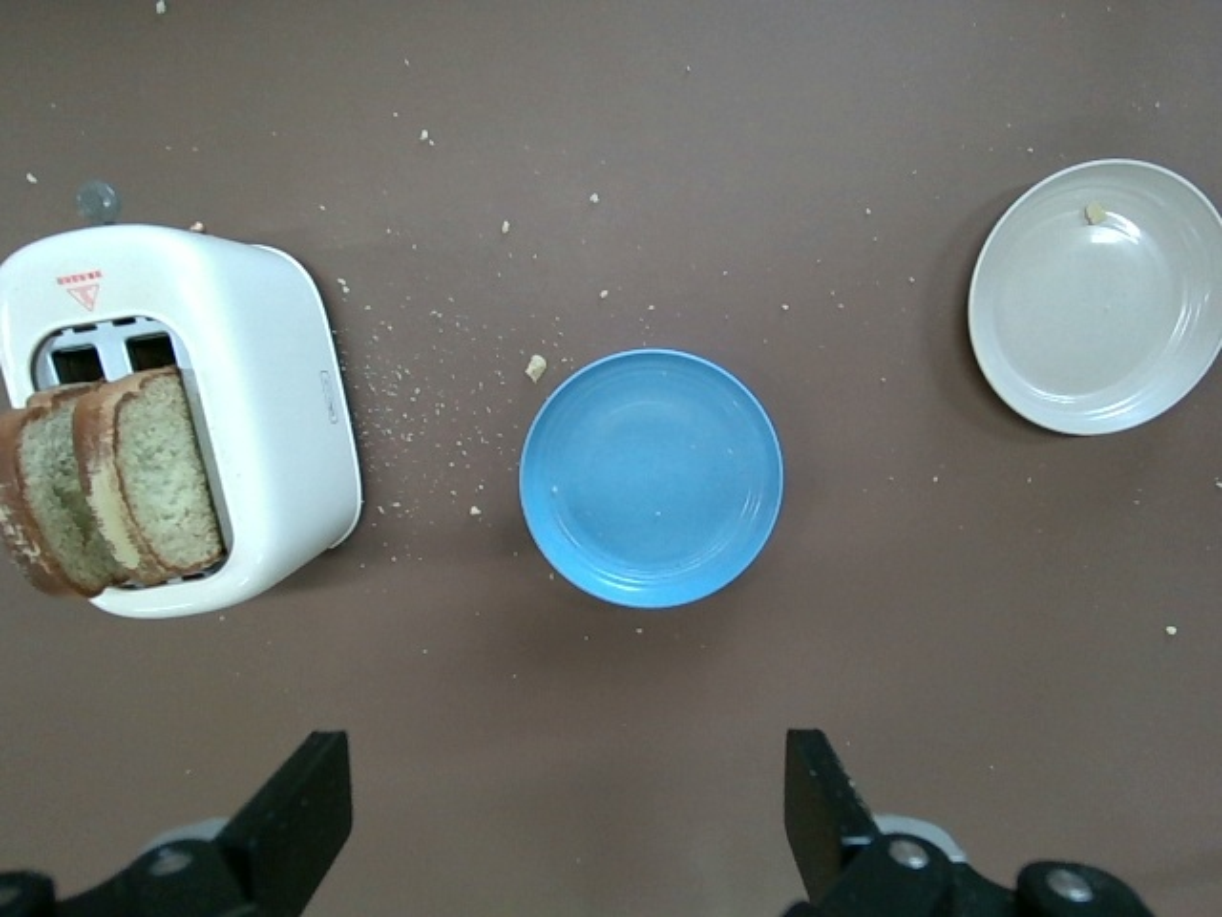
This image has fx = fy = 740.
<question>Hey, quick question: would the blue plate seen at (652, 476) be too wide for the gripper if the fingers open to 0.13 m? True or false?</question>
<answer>True</answer>
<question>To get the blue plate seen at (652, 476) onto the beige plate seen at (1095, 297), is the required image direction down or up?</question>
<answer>Up</answer>
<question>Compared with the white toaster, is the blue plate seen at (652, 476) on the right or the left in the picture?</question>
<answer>Right</answer>
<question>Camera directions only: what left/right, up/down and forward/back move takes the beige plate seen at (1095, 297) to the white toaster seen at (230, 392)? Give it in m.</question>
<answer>Left: 0.573 m, down: 0.086 m, back: 0.143 m</answer>
